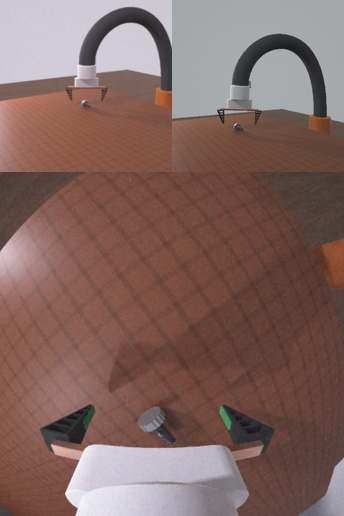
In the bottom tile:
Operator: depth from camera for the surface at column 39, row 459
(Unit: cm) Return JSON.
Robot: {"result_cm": 15.8}
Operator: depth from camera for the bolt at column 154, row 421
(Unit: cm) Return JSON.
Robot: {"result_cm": 12.8}
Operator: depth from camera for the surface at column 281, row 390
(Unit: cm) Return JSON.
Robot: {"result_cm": 16.1}
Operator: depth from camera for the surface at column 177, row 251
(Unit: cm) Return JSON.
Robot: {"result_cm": 12.4}
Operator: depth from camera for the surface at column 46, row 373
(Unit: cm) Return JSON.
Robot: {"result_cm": 13.5}
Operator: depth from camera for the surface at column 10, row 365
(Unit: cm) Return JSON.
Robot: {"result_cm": 12.9}
